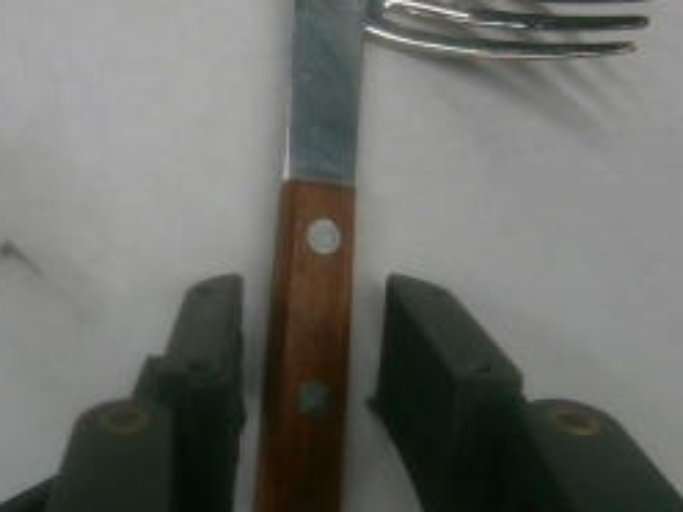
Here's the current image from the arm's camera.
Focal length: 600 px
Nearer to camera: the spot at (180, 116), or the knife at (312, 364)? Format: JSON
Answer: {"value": "knife at (312, 364)"}
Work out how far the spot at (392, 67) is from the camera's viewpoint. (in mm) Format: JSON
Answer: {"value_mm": 119}
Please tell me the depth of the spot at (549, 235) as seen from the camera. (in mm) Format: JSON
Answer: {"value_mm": 119}
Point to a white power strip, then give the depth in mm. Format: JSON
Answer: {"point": null, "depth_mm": null}
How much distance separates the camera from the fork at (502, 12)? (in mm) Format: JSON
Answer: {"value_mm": 119}
